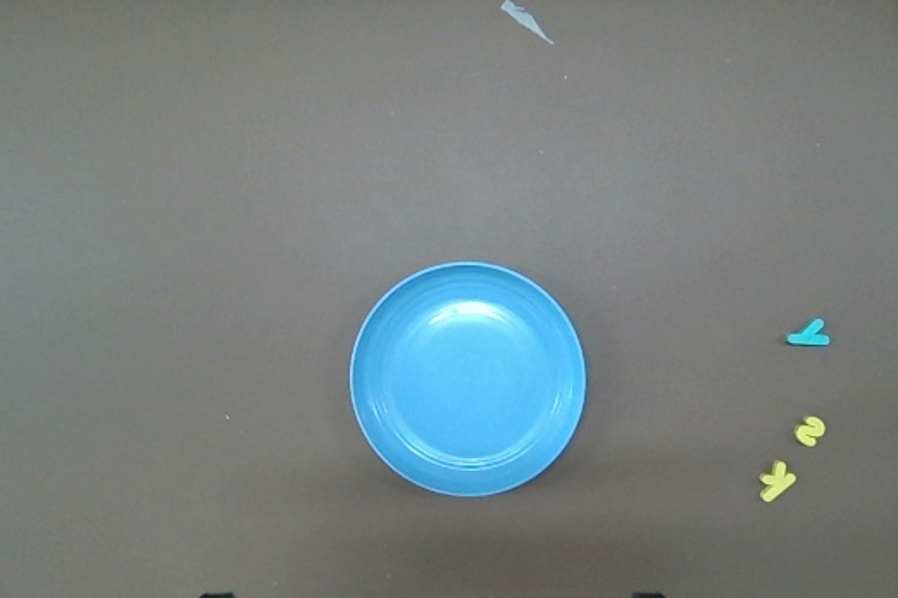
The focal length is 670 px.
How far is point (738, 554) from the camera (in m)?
0.585
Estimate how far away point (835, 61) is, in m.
0.554
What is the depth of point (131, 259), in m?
0.588
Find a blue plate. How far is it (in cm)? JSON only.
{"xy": [467, 378], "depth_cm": 57.5}
